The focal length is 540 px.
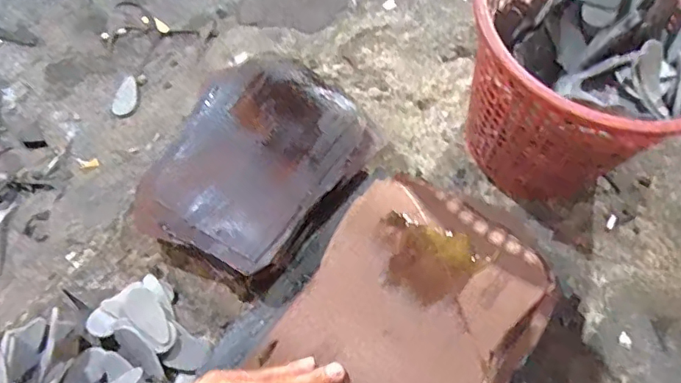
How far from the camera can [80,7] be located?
86.4 cm

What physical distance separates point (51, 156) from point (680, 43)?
30.32 inches

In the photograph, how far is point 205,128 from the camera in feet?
2.114

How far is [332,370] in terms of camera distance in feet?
1.412

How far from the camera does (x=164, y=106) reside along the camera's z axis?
756 mm

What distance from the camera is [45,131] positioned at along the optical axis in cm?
76.2

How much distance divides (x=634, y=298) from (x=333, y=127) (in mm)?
403

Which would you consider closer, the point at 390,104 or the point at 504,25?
the point at 504,25

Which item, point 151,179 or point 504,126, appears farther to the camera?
point 151,179

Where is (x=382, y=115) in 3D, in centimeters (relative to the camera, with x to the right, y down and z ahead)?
(5.8, -10.4, 73.3)

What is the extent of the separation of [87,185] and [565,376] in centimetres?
62.1

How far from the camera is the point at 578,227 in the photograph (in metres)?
0.661

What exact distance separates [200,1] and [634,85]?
657mm

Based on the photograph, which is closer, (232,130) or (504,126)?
(504,126)

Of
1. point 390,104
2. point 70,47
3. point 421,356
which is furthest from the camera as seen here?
point 70,47

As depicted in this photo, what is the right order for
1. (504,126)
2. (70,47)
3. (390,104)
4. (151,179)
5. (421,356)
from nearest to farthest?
1. (421,356)
2. (504,126)
3. (151,179)
4. (390,104)
5. (70,47)

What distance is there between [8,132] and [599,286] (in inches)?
31.52

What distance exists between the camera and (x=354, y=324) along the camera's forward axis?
0.447 metres

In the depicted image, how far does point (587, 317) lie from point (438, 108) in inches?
12.68

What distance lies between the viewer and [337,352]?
44.0 cm

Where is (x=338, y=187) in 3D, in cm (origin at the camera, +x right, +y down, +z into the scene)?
(-0.2, -0.5, 64.4)

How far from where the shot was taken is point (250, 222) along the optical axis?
0.610 metres

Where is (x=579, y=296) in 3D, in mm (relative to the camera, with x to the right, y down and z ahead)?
(275, 121, 618)
